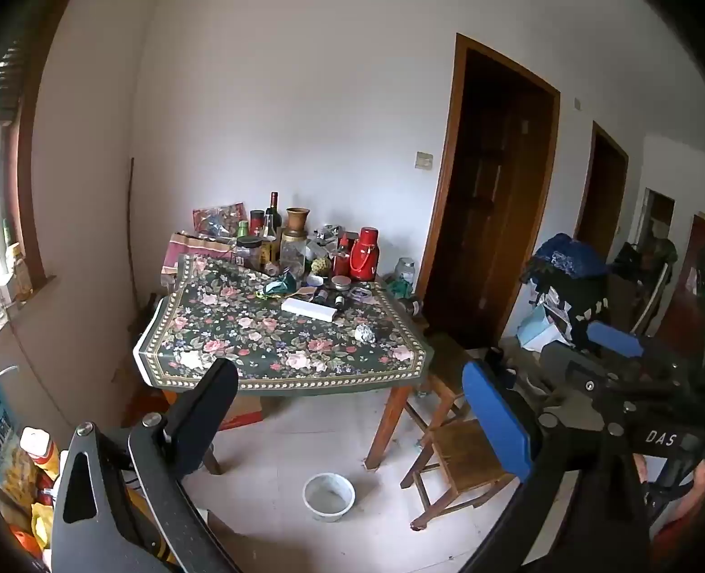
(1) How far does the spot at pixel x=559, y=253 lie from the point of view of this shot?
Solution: 151.0 centimetres
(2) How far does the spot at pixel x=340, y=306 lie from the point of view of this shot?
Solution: 84.6 centimetres
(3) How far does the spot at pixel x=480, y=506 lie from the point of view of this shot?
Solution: 82.3 centimetres
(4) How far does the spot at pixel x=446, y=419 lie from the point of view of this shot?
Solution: 115.4 centimetres
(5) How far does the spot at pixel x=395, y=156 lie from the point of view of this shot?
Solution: 120.1 centimetres
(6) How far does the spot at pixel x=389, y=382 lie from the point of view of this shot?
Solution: 71.2 centimetres
